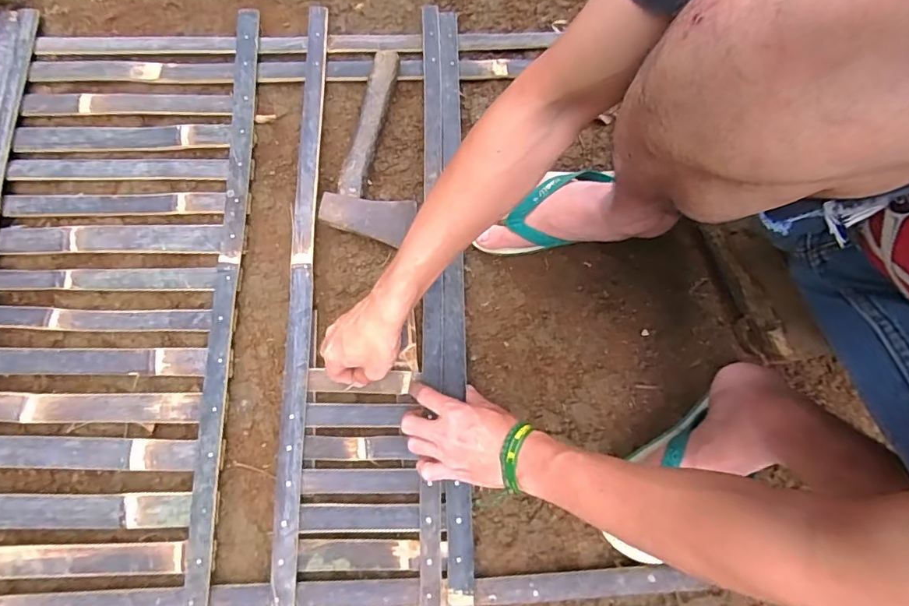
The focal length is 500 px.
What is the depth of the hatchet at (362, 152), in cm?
66.4
